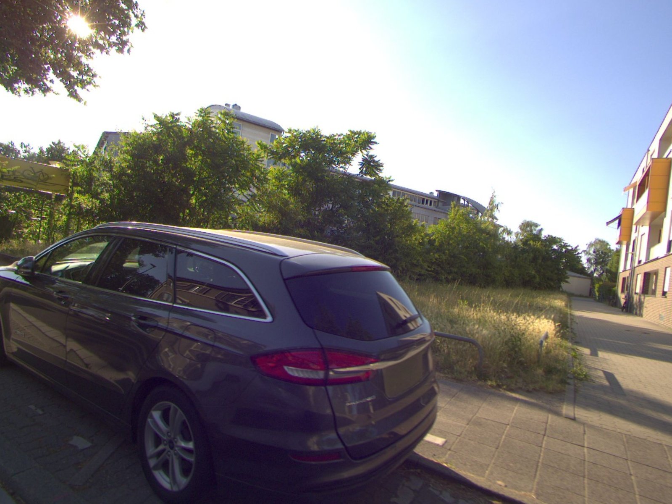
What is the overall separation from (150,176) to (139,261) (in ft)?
50.6

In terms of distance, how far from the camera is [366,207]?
27.1 m

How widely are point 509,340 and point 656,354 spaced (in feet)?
20.6

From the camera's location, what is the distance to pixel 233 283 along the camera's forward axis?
2384 mm

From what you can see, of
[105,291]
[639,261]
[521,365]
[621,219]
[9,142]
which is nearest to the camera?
[105,291]

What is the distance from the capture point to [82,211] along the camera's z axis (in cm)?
1716

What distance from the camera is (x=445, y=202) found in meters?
76.5

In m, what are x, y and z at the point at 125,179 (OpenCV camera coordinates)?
(-9.09, -3.01, 17.74)

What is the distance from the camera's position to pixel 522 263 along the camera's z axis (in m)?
51.8

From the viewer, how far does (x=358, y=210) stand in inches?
1065

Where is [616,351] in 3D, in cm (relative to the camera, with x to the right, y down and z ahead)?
(654, 224, 981)

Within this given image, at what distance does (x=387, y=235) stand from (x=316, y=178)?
8.30m

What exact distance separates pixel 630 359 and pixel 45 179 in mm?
20747

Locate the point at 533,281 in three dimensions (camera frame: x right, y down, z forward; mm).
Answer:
(25839, 3786, 55048)

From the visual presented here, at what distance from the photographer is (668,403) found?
5.27m

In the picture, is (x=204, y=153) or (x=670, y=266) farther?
(x=670, y=266)

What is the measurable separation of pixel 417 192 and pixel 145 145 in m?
59.8

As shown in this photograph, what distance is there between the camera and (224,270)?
7.74 feet

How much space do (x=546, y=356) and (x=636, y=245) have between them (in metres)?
35.6

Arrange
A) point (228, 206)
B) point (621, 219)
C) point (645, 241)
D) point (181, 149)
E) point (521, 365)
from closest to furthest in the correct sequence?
point (521, 365)
point (181, 149)
point (228, 206)
point (645, 241)
point (621, 219)

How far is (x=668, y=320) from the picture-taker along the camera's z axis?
66.9 feet

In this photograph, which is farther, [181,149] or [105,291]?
[181,149]

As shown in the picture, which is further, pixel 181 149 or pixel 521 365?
pixel 181 149
